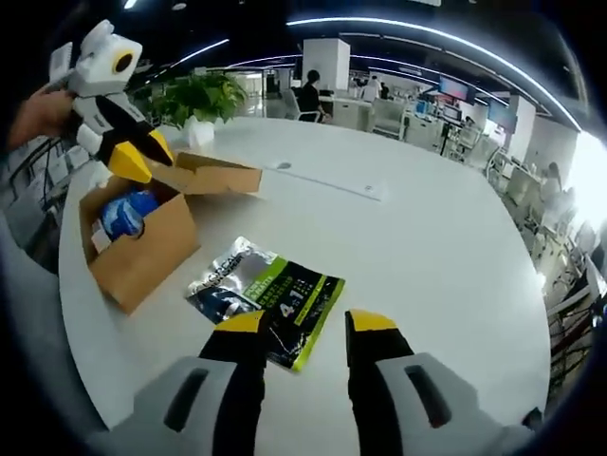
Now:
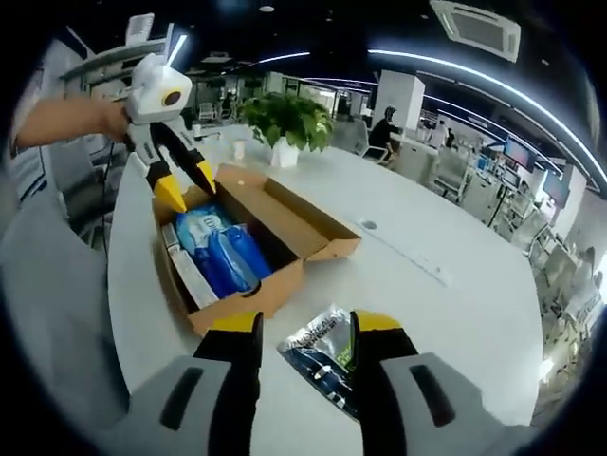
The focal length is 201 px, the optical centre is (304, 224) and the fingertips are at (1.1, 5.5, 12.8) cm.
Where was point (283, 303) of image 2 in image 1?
[191, 251]
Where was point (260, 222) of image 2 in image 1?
[158, 181]
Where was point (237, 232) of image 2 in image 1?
[138, 196]
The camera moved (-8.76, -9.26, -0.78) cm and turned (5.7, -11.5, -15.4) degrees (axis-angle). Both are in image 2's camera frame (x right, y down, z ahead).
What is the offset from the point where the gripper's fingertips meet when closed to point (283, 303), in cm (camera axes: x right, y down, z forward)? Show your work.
Same point in image 1: (191, 251)
Lens distortion: too large to triangulate
Depth by eye ≈ 27.5 cm
Right of the camera ≈ -3.1 cm
Down from the camera ≈ 11.4 cm
From the fingertips = (right, down, depth) − fingertips = (-3.1, 11.4, 27.5) − (1.1, 5.5, 12.8) = (-4.2, 5.9, 14.7) cm
Would closing now pinch that exact spot? no
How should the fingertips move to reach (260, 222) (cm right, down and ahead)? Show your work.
Same point in image 1: (158, 181)
Lens distortion: too large to triangulate
Depth by eye ≈ 30.2 cm
Right of the camera = (x − centre x) × depth / focal length = (260 − 304) × 30.2 / 201 = -6.6 cm
Down from the camera = (y − centre y) × depth / focal length = (222 − 224) × 30.2 / 201 = -0.3 cm
From the fingertips = (right, down, depth) − fingertips = (-6.6, -0.3, 30.2) − (1.1, 5.5, 12.8) = (-7.7, -5.8, 17.4) cm
Would closing now pinch that exact spot? no
